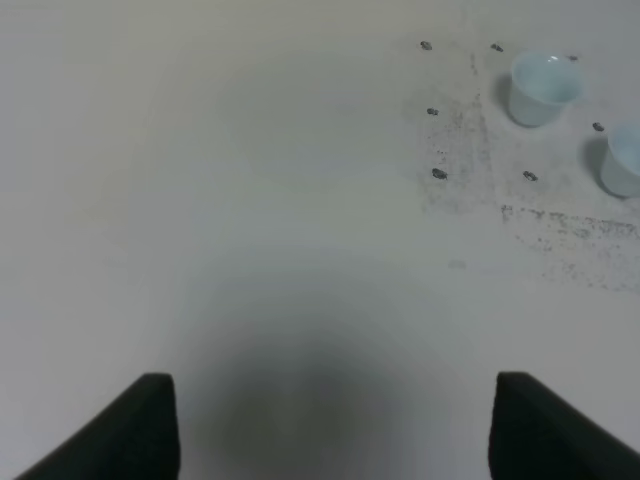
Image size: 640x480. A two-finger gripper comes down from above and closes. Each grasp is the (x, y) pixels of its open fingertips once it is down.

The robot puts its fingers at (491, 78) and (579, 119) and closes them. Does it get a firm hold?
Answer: Yes

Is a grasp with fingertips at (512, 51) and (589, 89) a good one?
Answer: No

